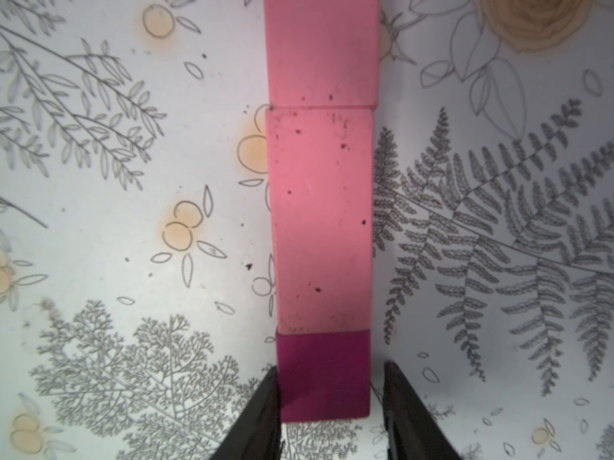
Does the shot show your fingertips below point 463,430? no
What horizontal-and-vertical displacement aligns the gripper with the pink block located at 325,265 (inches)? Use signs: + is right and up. [-0.1, +1.8]
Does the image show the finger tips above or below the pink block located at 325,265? below
